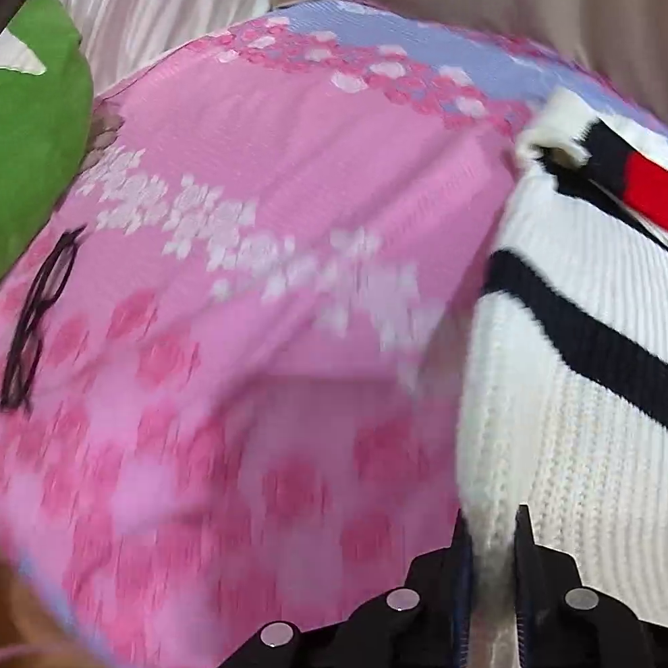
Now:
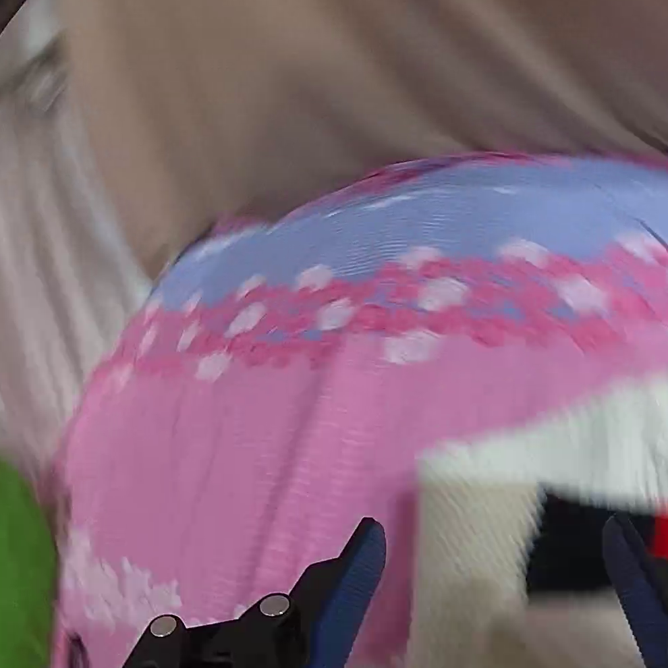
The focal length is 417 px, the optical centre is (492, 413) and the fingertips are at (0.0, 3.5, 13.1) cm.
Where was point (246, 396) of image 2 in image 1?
[380, 115]
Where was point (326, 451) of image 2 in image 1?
[449, 177]
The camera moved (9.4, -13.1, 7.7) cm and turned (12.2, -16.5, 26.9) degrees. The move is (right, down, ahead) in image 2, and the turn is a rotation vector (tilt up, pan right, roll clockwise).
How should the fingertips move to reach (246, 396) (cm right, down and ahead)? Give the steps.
In image 1: (380, 115)
Lens distortion: too large to triangulate
Depth ≈ 28.8 cm
Right of the camera ≈ -19.4 cm
Down from the camera ≈ -1.3 cm
From the fingertips = (right, down, depth) − fingertips = (-19.4, -1.3, 28.8) − (0.0, 3.5, 13.1) = (-19.4, -4.8, 15.7) cm
Between the fingers? no
